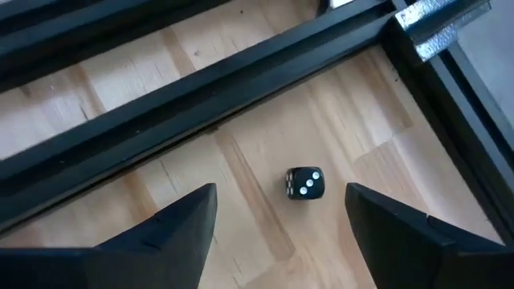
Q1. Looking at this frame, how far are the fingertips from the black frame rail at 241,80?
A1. Around 5.0 cm.

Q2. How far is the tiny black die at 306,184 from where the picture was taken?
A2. Around 10.9 cm.

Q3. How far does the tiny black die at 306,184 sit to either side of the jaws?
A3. 1.0 cm to the right.

